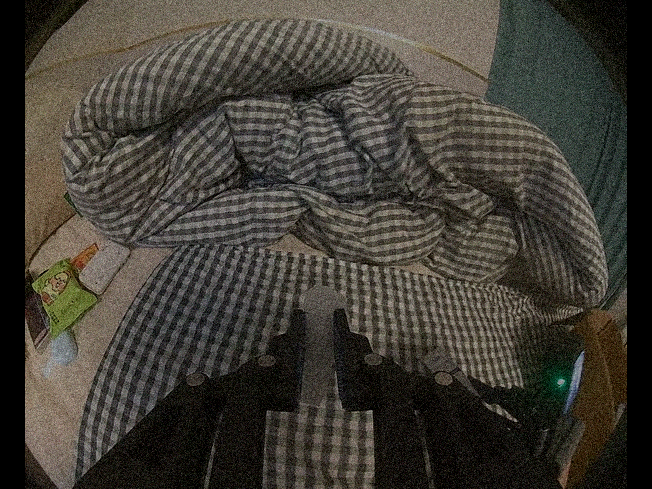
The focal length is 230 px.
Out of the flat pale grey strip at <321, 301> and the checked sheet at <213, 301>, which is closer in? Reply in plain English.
The flat pale grey strip is in front.

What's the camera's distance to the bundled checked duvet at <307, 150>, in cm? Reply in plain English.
It's 31.6 cm away.

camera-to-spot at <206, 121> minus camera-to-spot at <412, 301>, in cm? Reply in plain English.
Around -8.2 cm, I think.

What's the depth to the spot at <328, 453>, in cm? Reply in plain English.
Looks like 17.1 cm.

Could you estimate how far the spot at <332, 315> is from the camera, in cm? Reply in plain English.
Roughly 13.4 cm.

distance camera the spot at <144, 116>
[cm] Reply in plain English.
That's 18.7 cm.

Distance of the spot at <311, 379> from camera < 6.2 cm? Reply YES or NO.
NO

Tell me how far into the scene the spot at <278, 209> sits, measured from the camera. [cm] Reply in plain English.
Somewhere near 34.3 cm.

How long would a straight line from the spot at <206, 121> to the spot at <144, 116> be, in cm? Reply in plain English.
Estimated: 9.5 cm.

